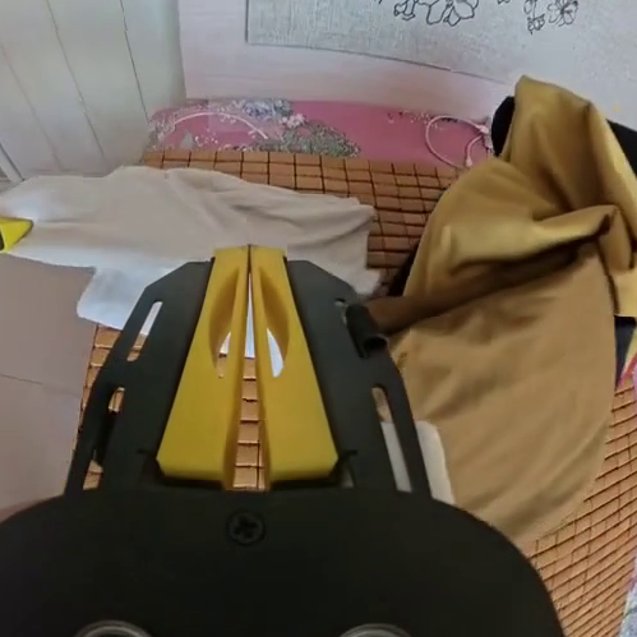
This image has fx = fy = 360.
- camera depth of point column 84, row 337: 32.2 inches
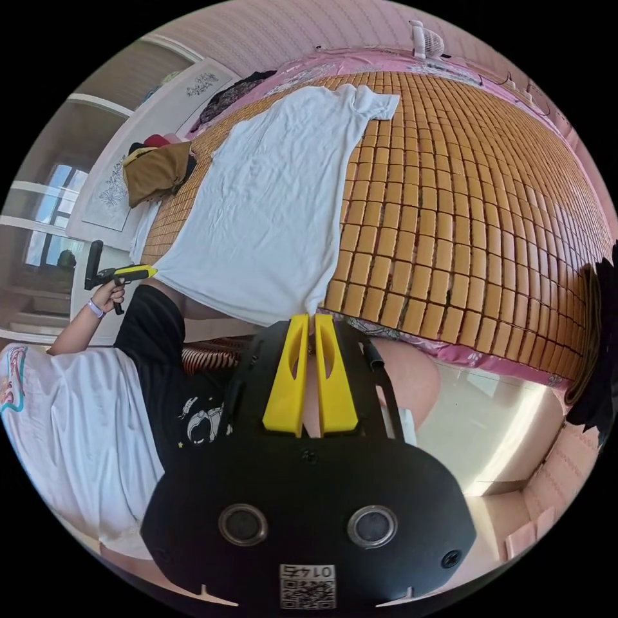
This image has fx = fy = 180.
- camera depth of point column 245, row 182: 12.2 inches
